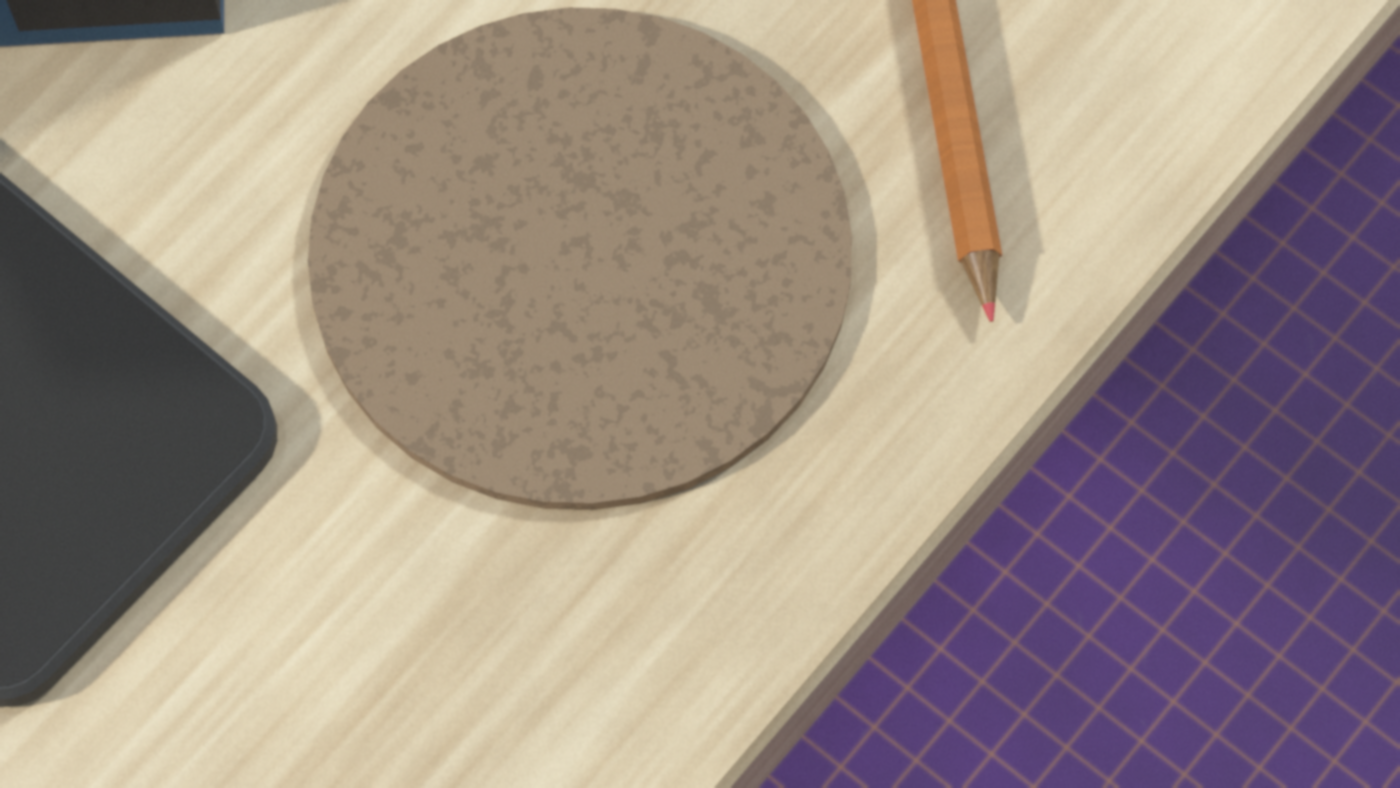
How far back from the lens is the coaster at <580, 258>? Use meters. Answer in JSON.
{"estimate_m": 0.614}
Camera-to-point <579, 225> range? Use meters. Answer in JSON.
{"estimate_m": 0.617}
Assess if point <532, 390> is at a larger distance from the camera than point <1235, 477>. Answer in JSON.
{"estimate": false}
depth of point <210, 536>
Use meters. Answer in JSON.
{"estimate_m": 0.597}
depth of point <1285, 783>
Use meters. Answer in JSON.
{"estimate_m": 1.450}
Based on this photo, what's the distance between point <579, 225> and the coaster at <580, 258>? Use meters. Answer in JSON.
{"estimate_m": 0.007}
